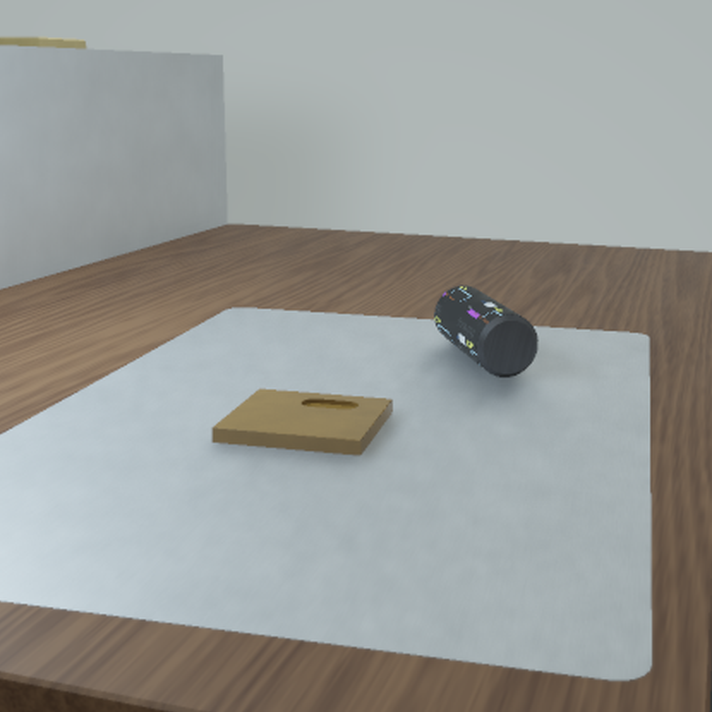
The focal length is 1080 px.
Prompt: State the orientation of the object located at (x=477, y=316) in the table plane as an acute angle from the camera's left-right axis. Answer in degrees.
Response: 78

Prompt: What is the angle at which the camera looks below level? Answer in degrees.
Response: 14

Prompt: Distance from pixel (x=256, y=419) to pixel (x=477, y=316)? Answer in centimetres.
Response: 24

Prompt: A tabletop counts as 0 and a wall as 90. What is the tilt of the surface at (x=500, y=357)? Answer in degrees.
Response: 90

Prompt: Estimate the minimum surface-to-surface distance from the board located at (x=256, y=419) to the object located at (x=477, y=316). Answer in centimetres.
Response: 12

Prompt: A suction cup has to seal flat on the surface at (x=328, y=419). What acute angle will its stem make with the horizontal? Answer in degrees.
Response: 90

